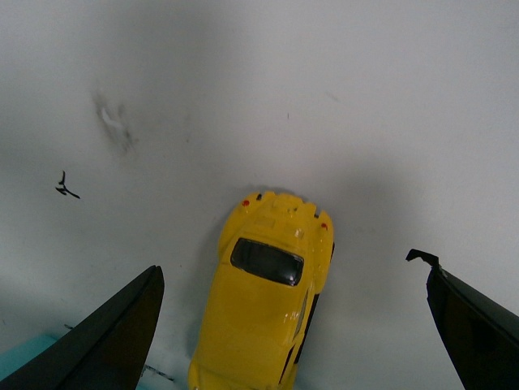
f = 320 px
Aligning the claw with the yellow beetle toy near x=263, y=305 in the gripper's own frame takes 0.7 cm left and 2.0 cm down.
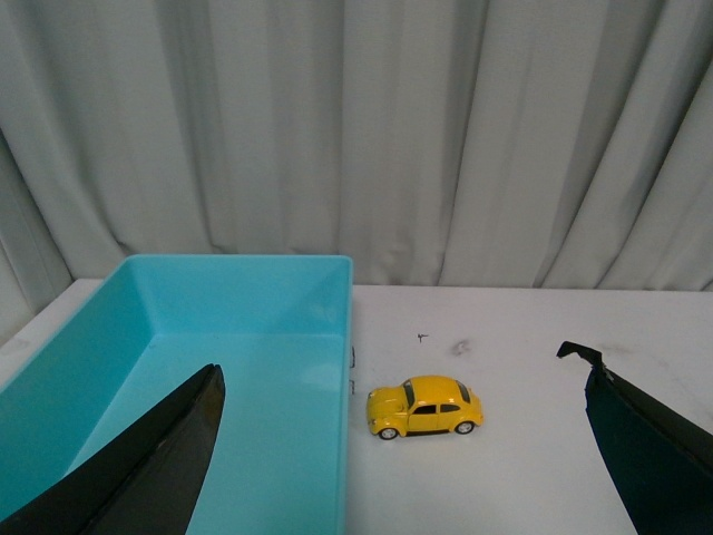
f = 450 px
Aligning the claw with the beetle near x=425, y=408 in the gripper's own frame takes 5.1 cm right and 22.2 cm down.
